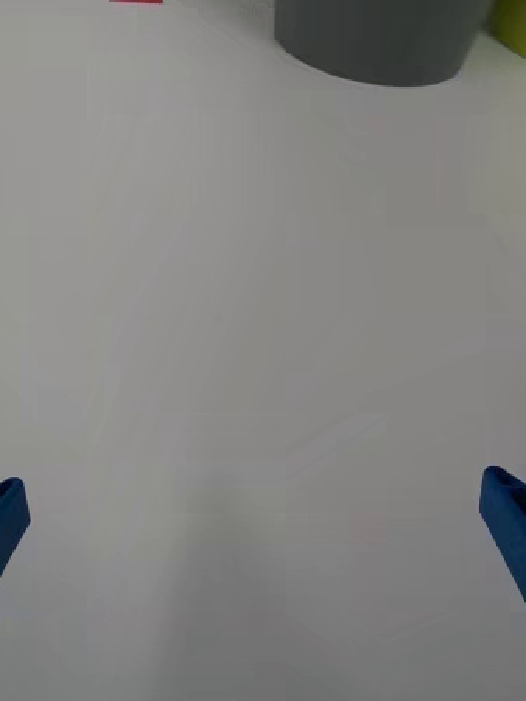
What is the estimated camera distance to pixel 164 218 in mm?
314

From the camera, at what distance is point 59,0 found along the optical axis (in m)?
0.475

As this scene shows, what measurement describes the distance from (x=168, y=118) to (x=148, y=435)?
0.759ft

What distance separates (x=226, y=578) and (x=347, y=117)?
1.033 ft

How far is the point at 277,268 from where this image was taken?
299mm

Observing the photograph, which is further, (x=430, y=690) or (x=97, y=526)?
(x=97, y=526)

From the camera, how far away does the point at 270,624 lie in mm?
194

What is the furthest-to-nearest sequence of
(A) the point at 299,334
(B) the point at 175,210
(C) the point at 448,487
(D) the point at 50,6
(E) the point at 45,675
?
1. (D) the point at 50,6
2. (B) the point at 175,210
3. (A) the point at 299,334
4. (C) the point at 448,487
5. (E) the point at 45,675

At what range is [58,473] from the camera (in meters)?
0.218

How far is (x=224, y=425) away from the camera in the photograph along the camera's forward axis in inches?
9.38

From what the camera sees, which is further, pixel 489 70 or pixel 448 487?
pixel 489 70

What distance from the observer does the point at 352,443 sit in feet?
0.784

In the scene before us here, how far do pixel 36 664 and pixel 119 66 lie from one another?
0.375 metres

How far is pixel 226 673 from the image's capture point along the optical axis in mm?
184

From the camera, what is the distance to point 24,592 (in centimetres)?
19.1

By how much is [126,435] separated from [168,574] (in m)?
0.054

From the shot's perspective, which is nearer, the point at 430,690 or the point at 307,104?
the point at 430,690

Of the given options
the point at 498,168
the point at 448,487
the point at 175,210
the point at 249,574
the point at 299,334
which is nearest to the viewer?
the point at 249,574

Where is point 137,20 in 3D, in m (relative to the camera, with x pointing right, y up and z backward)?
(-0.099, 0.261, -0.468)

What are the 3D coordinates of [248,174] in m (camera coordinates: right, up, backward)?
(-0.008, 0.101, -0.347)

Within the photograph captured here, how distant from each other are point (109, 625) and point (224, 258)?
0.564ft

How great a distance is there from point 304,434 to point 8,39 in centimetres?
37.2

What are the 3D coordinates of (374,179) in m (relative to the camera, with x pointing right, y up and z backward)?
(0.066, 0.102, -0.359)
